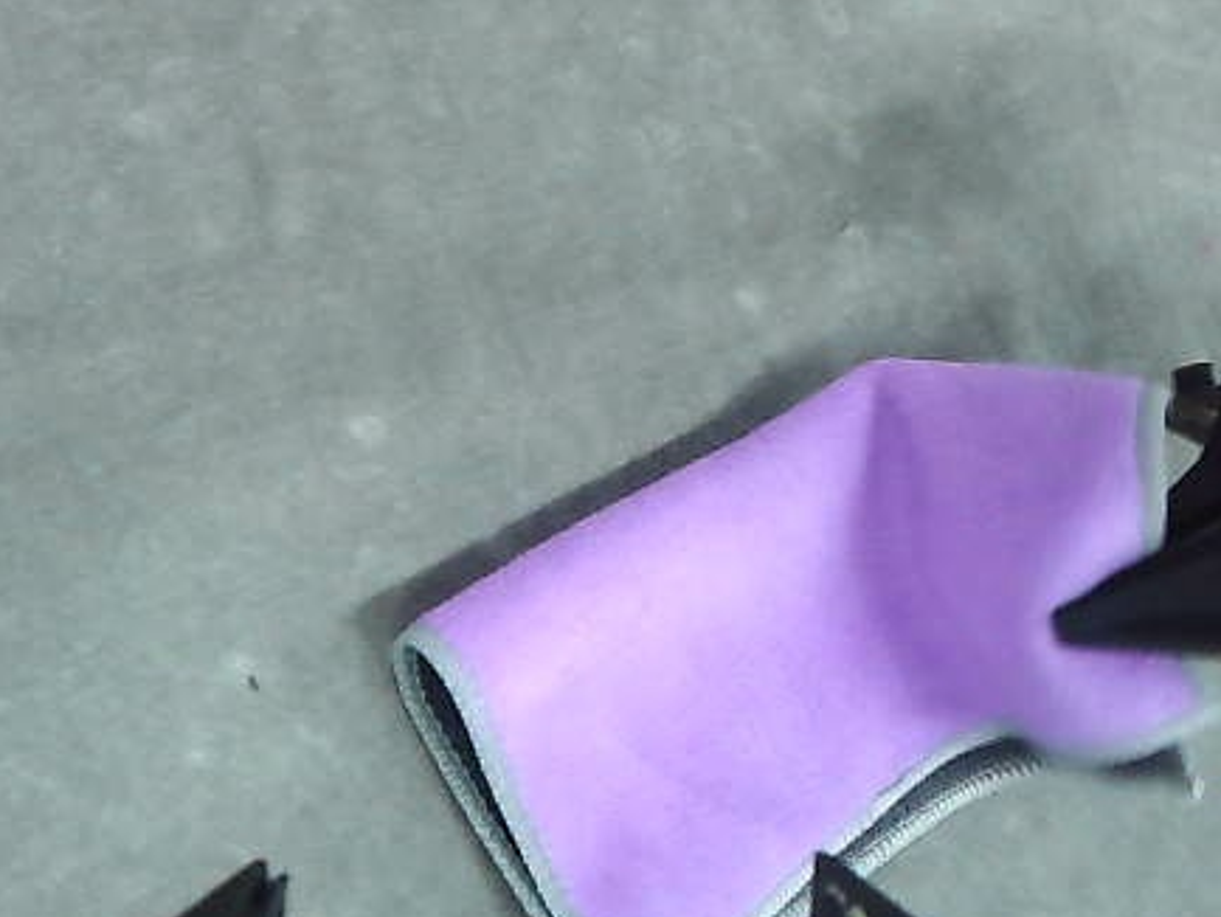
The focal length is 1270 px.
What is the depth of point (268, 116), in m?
0.326
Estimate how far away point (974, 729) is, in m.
0.373
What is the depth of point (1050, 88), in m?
0.449
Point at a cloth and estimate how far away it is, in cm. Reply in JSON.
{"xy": [783, 653], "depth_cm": 35.5}
